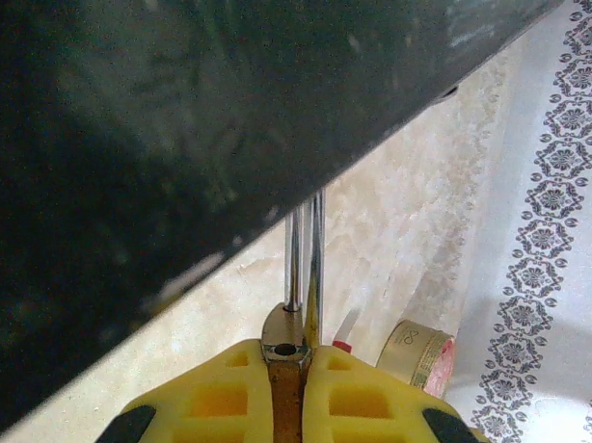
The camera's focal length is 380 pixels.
Seen from the camera, the patterned wall at pixel (537,242) lies at a depth of 58 cm.
Of the spot at pixel (426,216) and the spot at pixel (510,255), the lower depth value goes to the spot at pixel (426,216).
The spot at pixel (426,355) appears at a camera distance of 30 cm.
The distance between the lens and the spot at pixel (267,297) is 17 cm.
When the spot at pixel (461,101) and the spot at pixel (279,364) are compared by camera distance, the farther is the spot at pixel (461,101).
Between the spot at pixel (426,216) and the patterned wall at pixel (537,242), the distance is 35 cm.
In camera coordinates, the spot at pixel (400,398) has a depth of 7 cm.
